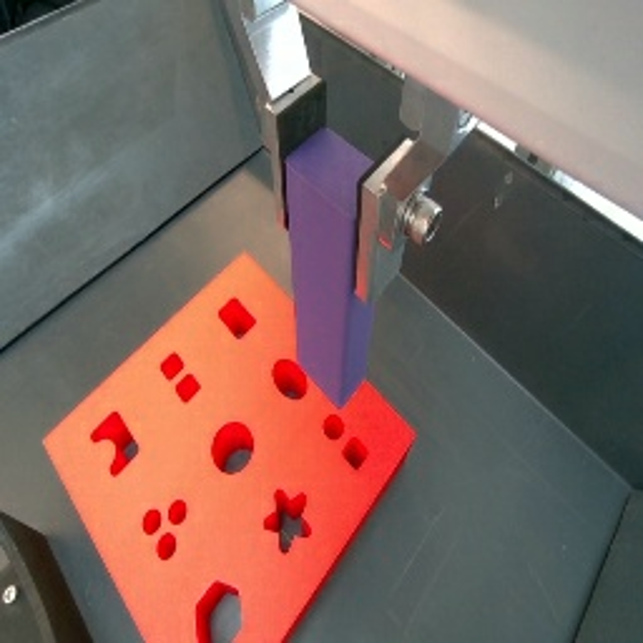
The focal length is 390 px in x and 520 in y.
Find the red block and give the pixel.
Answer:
(239, 465)

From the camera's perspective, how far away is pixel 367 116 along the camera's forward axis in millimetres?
449

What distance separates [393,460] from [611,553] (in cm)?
20.2

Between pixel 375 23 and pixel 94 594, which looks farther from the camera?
pixel 94 594

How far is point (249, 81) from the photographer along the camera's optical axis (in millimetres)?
550

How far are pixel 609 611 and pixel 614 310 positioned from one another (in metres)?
0.183

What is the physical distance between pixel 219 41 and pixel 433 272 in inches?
14.80

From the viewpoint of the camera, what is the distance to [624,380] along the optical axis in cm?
34.2

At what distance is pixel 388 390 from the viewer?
411 millimetres

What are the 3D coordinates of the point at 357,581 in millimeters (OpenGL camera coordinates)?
(37, -167, -333)

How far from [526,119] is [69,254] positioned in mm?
502

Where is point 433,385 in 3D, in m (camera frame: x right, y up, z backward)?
(0.126, -0.051, -0.416)

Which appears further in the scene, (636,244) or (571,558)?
(571,558)

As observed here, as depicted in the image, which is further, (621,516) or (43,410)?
(43,410)

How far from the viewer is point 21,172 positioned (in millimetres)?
430

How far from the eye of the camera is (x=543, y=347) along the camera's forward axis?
386mm

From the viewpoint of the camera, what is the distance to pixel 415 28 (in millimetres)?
72

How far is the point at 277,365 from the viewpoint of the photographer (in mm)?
371
